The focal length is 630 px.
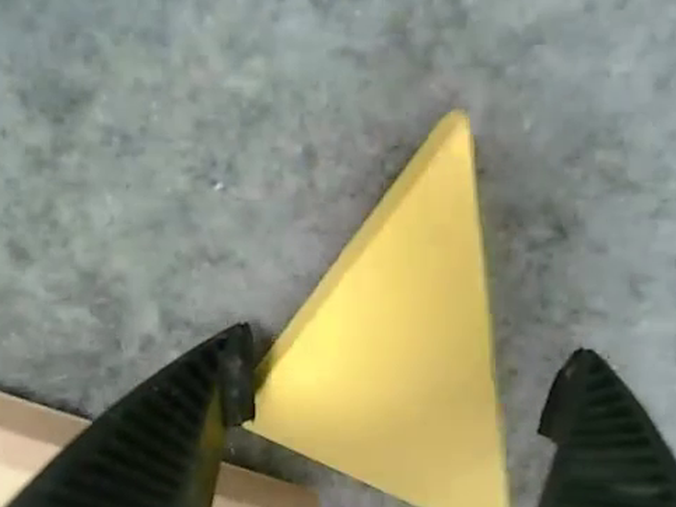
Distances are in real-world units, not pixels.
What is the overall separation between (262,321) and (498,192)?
4.9 cm

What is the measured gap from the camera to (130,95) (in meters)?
0.100

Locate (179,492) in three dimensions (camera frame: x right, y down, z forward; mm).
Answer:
(-22, 33, 87)

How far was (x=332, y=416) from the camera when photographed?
4.66 inches

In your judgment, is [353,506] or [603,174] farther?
[353,506]

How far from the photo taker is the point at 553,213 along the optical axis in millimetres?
115

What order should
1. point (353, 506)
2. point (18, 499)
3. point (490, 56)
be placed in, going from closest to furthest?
point (18, 499) < point (490, 56) < point (353, 506)

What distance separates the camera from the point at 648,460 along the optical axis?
9.3 cm

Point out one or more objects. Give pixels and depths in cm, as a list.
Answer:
- yellow triangle (420,317): 11.0 cm

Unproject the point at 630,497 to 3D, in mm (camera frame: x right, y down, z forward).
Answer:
(39, 32, 87)

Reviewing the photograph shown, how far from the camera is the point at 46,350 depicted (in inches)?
4.81

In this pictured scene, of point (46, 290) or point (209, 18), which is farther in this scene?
point (46, 290)

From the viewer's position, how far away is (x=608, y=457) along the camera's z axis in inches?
3.68

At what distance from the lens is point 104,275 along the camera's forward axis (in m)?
0.115

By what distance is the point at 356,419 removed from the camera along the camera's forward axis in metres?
0.118

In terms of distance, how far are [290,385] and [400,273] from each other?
30 millimetres

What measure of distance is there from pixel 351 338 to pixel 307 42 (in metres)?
0.050

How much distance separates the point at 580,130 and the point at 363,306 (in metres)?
0.047
